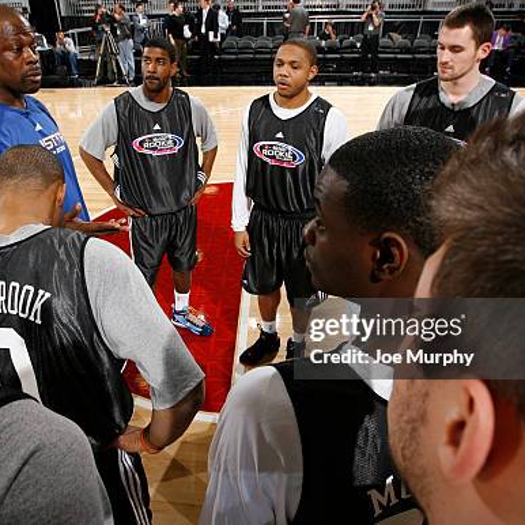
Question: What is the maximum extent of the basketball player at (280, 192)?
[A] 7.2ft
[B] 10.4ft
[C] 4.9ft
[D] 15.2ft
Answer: C

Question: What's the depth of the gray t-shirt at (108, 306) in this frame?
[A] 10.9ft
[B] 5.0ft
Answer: B

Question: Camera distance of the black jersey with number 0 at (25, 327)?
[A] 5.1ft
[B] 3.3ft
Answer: A

